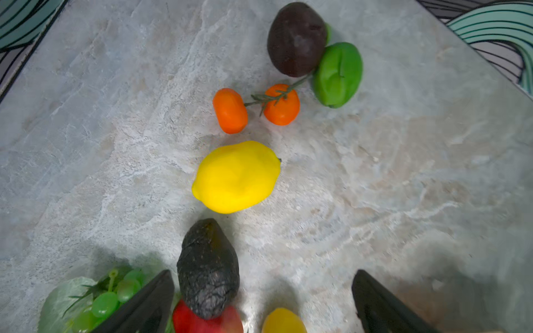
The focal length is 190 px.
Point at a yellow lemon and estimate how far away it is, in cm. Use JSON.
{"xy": [282, 322], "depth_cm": 19.7}
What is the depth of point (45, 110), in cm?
19.2
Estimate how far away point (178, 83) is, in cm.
21.2
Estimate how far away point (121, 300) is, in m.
0.169
